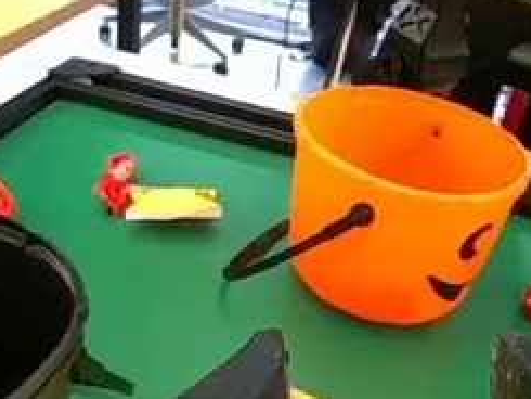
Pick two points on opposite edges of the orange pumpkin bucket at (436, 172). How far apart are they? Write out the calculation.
Actual size ≈ 15.1 cm
Edges: (293, 168), (485, 258)
Apparent size = √((485 − 293)² + (258 − 168)²) = 212 px
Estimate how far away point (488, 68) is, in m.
1.042
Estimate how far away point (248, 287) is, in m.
0.551
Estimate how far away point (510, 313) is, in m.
0.582
